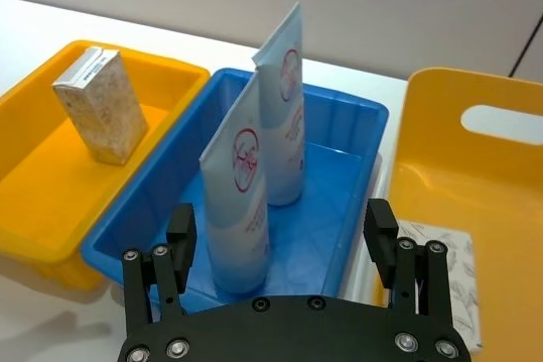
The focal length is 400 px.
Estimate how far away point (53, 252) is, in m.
0.269
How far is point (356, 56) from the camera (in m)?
0.508
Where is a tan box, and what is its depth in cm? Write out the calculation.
Position in the image: (94, 90)
Edge pixels: (73, 124), (132, 91)
Size in the image = √((132 - 73)² + (124 - 91)²) = 68 px
Actual size ≈ 6.1 cm
Distance from the camera = focal length · actual size / size in the image = 400 · 6.1 / 68 = 35.9 cm
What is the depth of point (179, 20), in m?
0.560
